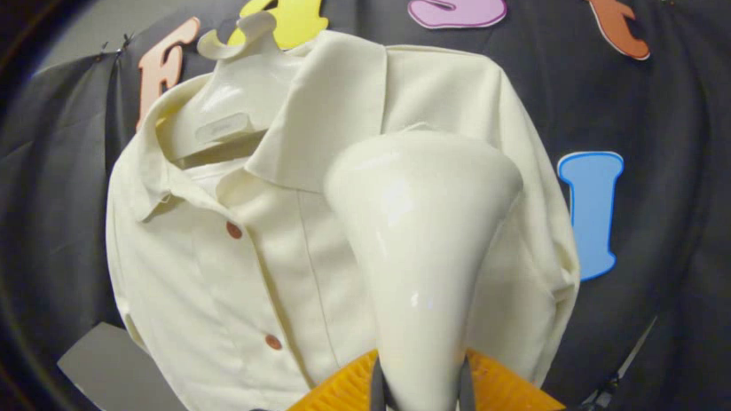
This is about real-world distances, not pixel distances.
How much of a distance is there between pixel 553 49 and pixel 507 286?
51.0 cm

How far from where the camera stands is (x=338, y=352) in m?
0.16

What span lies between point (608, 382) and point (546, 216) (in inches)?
38.19

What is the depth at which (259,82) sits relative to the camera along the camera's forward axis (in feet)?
0.58

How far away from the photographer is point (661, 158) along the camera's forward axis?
1.133 feet

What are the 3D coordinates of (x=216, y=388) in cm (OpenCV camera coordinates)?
(-14.3, 17.0, 17.7)

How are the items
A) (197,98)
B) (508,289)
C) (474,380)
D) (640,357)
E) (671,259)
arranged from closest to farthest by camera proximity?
(474,380) → (508,289) → (197,98) → (671,259) → (640,357)

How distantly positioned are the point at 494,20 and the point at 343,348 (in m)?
0.58

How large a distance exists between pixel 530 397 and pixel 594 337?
2.089 feet

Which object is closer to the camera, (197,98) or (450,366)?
(450,366)

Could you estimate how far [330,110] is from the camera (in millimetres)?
160

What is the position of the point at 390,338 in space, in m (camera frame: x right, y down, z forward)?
(0.008, 0.062, 0.108)

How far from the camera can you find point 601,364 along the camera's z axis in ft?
1.50

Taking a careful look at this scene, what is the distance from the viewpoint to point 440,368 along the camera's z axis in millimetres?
96

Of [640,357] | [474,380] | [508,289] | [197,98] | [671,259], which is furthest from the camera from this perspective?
[640,357]

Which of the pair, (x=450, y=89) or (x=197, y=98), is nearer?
(x=450, y=89)

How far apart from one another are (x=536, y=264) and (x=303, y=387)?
0.18 meters

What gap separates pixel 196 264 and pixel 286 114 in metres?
0.13

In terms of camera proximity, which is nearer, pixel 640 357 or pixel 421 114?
pixel 421 114

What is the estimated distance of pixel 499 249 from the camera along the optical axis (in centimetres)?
15.1

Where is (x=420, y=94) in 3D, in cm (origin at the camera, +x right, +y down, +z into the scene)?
(2.8, -7.4, 15.5)

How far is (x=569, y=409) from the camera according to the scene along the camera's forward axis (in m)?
0.05

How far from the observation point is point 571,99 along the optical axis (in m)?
0.39
